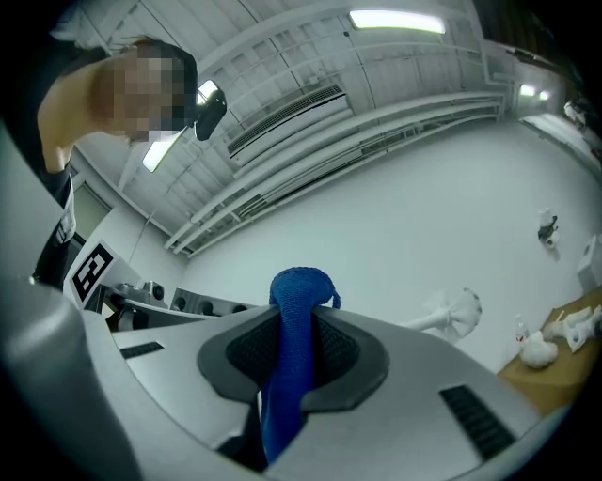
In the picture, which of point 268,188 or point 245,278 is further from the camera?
point 268,188

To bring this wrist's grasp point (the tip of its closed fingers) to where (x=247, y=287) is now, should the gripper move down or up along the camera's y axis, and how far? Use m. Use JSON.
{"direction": "down", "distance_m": 0.411}

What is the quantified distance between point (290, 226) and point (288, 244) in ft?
0.691

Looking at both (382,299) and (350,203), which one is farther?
(350,203)

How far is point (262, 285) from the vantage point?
44.89 inches

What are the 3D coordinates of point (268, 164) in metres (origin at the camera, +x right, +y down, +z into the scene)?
(-0.291, -0.696, 1.281)

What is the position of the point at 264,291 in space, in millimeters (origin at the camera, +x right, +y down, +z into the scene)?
(-274, 453, 1091)

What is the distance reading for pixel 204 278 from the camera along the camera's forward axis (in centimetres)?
164.4

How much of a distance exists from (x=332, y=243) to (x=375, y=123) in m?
1.508

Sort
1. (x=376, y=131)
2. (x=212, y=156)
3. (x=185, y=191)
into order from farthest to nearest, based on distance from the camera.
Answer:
(x=185, y=191), (x=212, y=156), (x=376, y=131)

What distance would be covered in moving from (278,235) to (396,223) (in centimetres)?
103.5

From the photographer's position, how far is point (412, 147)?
1218 millimetres

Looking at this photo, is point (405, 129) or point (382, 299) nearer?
point (382, 299)

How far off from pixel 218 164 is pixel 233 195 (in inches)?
17.35

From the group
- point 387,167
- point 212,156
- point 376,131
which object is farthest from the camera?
point 212,156

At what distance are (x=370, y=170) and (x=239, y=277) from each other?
1.750 metres

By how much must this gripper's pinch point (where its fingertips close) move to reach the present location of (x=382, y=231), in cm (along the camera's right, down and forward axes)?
(59.6, -8.5, 80.3)

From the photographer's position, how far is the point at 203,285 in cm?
157.1

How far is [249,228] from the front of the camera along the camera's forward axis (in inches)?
68.99

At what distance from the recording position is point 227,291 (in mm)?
1301

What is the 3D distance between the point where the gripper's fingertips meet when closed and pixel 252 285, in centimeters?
122.2

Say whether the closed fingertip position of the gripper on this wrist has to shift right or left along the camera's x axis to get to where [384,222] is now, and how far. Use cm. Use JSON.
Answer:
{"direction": "right", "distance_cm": 63.4}

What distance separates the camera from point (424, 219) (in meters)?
0.786

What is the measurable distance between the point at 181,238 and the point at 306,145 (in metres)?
2.368

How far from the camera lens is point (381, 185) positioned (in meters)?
1.141

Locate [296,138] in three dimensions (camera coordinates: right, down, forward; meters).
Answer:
(-0.016, -0.944, 1.210)

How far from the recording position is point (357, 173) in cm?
138.6
